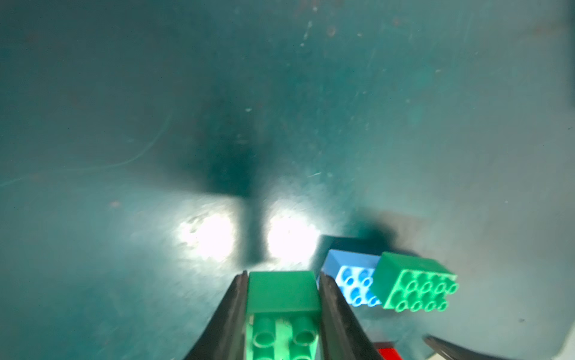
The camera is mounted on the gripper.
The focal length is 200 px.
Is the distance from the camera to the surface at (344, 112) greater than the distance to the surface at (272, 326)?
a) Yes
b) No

a

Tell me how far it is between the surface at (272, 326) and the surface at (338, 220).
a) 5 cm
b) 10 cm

b

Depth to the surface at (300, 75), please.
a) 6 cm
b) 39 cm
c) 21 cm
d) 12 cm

d

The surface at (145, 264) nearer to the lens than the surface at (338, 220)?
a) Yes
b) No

a

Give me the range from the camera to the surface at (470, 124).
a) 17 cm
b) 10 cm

a

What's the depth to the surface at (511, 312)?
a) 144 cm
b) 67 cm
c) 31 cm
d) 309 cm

c

